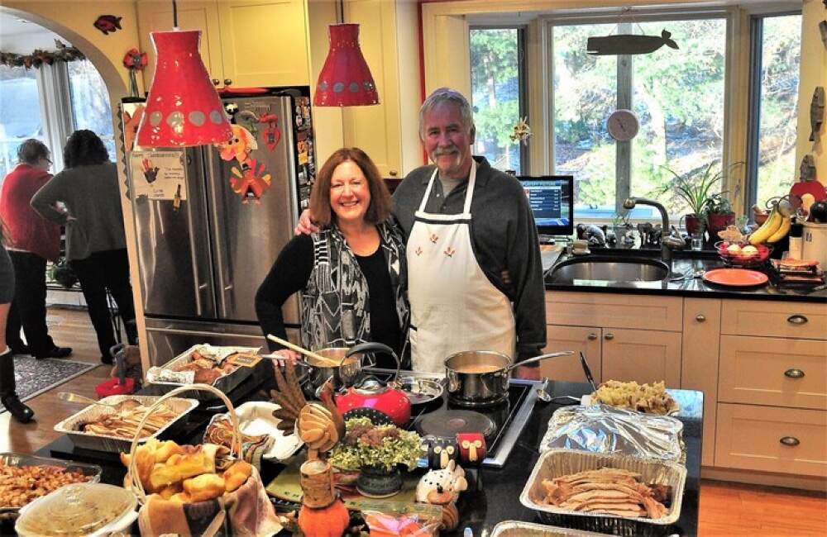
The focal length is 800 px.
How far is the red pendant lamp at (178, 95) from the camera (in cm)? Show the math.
Endpoints: (184, 30), (184, 147)
True size ≈ 25.8 cm
Size in the image = 147 - 30 = 117 px
Distance from the camera = focal length * true size / size in the image = 800 * 25.8 / 117 = 176.4 cm
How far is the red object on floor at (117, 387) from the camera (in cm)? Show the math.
Endpoints: (94, 389), (135, 383)
True size ≈ 18.3 cm
Size in the image = sqrt((135 - 94)^2 + (389 - 383)^2) = 41 px
Distance from the camera = focal length * true size / size in the image = 800 * 18.3 / 41 = 357.1 cm
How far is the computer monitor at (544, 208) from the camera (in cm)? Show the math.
Endpoints: (544, 175), (544, 236)
True size ≈ 31.3 cm
Size in the image = 236 - 175 = 61 px
Distance from the camera = focal length * true size / size in the image = 800 * 31.3 / 61 = 410.5 cm
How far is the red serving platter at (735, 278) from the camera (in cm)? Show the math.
Endpoints: (702, 278), (768, 278)
True size ≈ 29.0 cm
Size in the image = 768 - 702 = 66 px
Distance from the camera = focal length * true size / size in the image = 800 * 29.0 / 66 = 351.5 cm
